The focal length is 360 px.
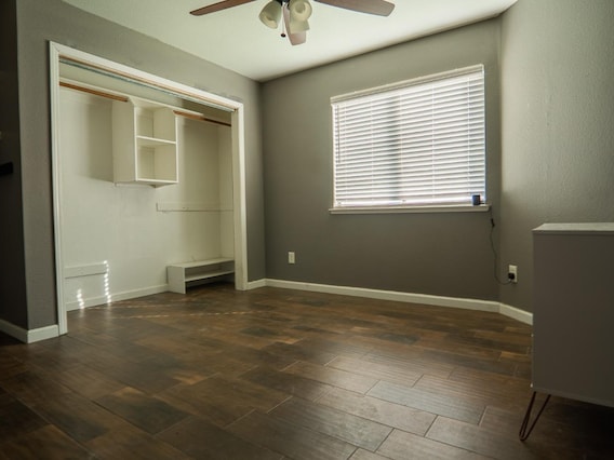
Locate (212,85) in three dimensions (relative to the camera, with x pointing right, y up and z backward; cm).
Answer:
(-97, 149, -374)

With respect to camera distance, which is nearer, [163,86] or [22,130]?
[22,130]

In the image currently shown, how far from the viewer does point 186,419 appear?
1.46 m

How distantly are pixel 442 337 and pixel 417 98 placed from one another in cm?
209

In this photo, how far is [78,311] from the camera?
330cm

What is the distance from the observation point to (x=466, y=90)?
298 cm

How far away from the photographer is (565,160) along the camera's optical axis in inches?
88.7

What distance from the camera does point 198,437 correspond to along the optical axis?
4.39 ft

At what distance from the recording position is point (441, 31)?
3061 millimetres

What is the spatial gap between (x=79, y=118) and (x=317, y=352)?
122 inches

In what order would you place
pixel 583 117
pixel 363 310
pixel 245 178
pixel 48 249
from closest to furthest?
pixel 583 117, pixel 48 249, pixel 363 310, pixel 245 178

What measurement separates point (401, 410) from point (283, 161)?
3.15m

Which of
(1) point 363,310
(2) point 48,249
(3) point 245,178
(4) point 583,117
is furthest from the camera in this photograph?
(3) point 245,178

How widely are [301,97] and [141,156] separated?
1835 mm

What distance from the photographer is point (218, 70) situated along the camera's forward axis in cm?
380

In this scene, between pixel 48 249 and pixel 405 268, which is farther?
pixel 405 268

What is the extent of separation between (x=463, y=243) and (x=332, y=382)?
187cm

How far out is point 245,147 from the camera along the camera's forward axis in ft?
13.5

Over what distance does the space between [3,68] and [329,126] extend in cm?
262

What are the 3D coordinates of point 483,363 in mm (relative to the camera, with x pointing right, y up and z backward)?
(956, -721, -1906)

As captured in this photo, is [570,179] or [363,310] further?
[363,310]

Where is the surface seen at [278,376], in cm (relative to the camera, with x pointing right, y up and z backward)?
(-14, -75, -184)

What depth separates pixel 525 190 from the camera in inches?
101
